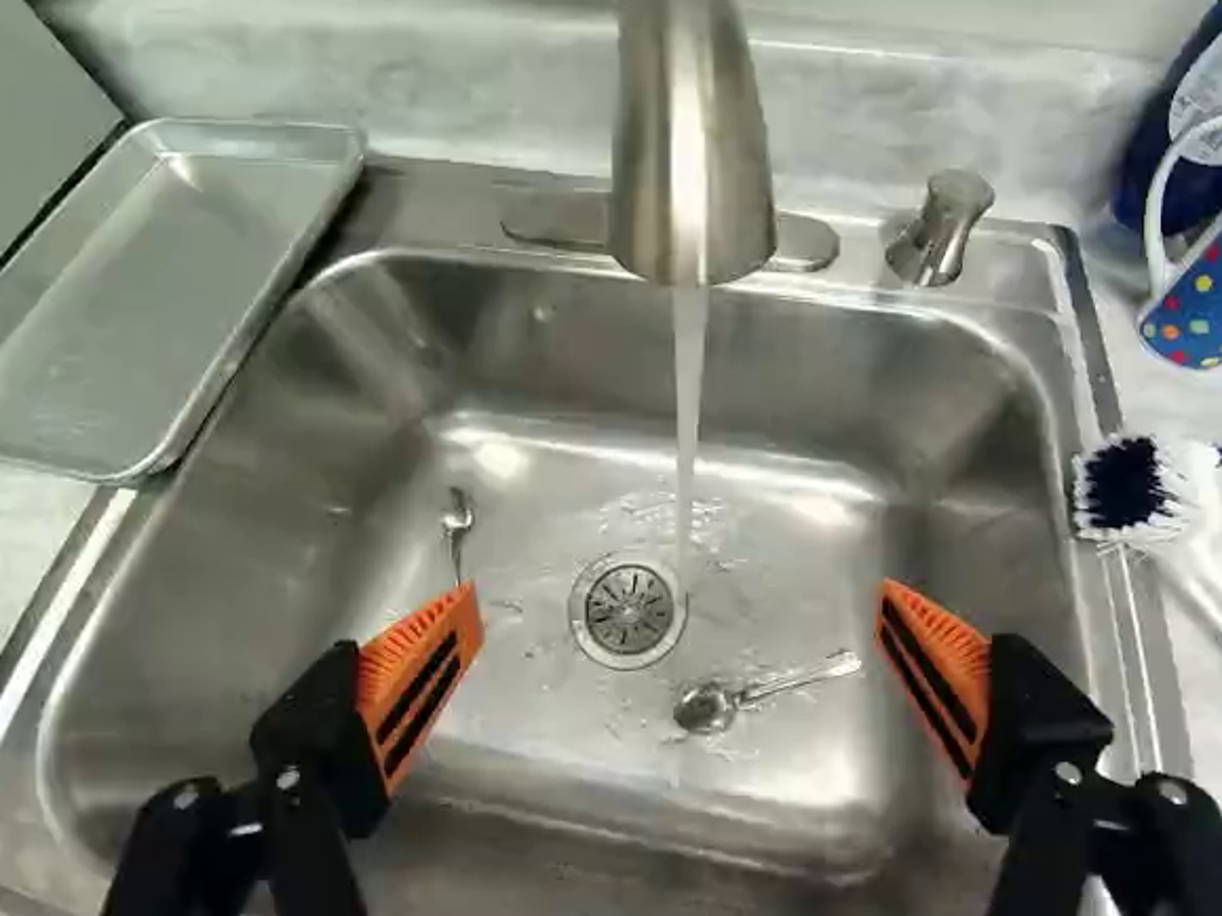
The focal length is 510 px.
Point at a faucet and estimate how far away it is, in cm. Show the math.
Location: (693, 214)
Opposite edges: (619, 118), (762, 118)
Span in pixels = 762 - 619 = 143 px
True span: about 4.1 cm
Depth = focal length * true span / span in pixels = 510 * 4.1 / 143 = 14.6 cm
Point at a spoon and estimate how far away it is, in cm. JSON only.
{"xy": [708, 710], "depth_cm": 44.9}
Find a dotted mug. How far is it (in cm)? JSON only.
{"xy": [1199, 309], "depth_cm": 29.8}
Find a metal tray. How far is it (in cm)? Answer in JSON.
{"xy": [121, 319], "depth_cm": 36.1}
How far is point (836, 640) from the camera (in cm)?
46.3
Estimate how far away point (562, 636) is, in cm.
48.0
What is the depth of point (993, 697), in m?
0.12
